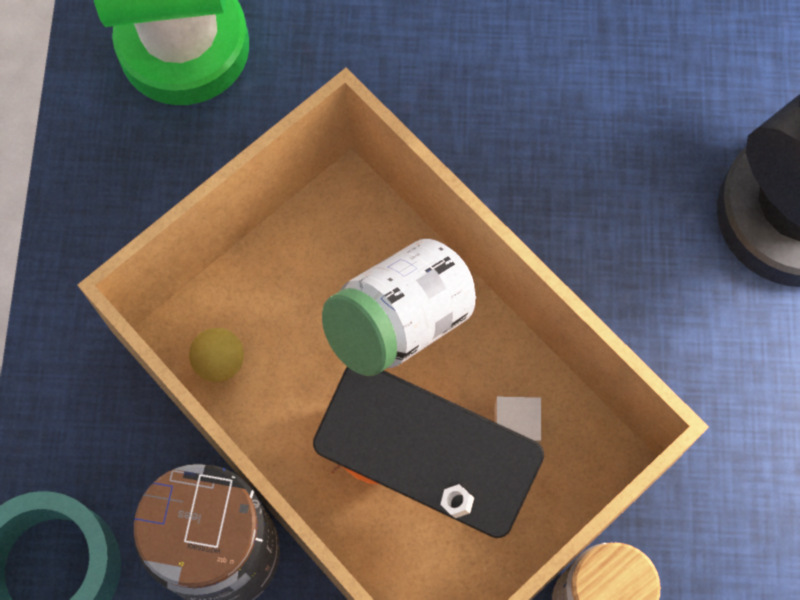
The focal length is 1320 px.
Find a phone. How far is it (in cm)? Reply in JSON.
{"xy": [428, 448], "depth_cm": 94.7}
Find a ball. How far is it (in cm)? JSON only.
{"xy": [216, 354], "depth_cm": 101.6}
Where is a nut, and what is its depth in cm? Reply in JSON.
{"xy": [449, 497], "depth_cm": 93.8}
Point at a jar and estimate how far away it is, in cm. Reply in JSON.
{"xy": [206, 535], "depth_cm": 87.5}
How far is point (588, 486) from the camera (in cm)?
102.4
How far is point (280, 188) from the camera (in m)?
1.070
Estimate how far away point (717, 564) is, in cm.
100.7
